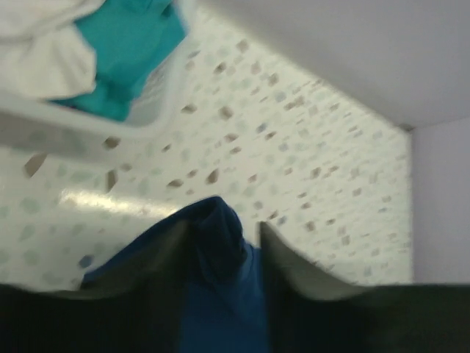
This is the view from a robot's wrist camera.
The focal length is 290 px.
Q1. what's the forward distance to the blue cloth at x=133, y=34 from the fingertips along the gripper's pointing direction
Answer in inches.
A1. I'd say 7.0 inches.

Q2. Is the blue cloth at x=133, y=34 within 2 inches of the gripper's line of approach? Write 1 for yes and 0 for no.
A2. 0

